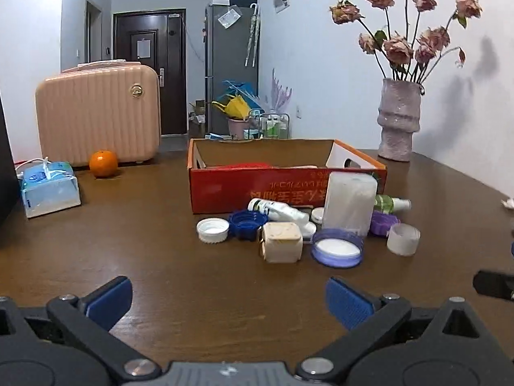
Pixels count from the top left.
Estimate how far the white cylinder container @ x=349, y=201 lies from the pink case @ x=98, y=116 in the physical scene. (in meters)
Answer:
roughly 0.551 meters
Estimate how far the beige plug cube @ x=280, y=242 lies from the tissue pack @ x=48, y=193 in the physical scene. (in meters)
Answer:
roughly 0.370 meters
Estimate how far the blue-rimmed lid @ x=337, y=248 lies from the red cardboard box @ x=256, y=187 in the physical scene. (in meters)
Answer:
roughly 0.150 meters
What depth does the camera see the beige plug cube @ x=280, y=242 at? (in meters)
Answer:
0.325 meters from the camera.
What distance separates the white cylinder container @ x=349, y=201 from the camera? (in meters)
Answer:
Around 0.358 meters.
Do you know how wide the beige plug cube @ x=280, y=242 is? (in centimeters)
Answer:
4.7 centimeters or so.
